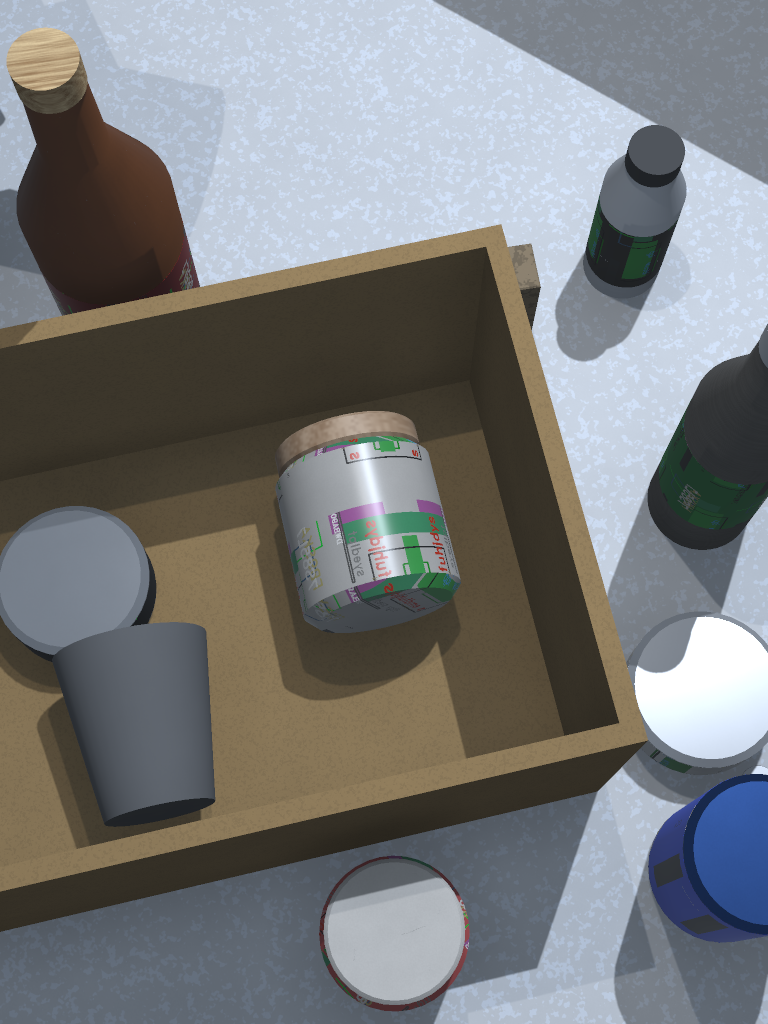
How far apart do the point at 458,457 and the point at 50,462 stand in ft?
0.771

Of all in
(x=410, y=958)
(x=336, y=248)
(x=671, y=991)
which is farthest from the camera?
(x=336, y=248)

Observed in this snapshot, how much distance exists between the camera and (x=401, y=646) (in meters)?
0.849

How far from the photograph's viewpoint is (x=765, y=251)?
927 mm

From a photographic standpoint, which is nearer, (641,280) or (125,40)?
(641,280)

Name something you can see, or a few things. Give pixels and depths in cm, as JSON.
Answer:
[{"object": "bottle", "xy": [636, 214], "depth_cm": 82.6}, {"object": "jar", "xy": [394, 933], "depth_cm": 70.4}]

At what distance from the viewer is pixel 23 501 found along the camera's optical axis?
2.874 feet

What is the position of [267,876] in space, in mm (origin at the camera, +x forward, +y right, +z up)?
(814, -62, -195)

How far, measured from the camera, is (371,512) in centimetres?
78.2

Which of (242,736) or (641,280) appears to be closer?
(242,736)

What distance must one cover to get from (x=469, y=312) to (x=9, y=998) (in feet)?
1.426

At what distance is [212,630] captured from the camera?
852 mm

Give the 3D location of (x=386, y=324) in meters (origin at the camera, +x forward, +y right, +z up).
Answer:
(0.798, 0.001, 0.099)

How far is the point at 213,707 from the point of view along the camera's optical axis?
839mm

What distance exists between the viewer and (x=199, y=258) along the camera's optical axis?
927 millimetres

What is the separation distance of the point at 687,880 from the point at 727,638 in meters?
0.153

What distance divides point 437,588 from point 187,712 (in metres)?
0.143

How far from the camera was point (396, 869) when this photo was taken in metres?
0.713
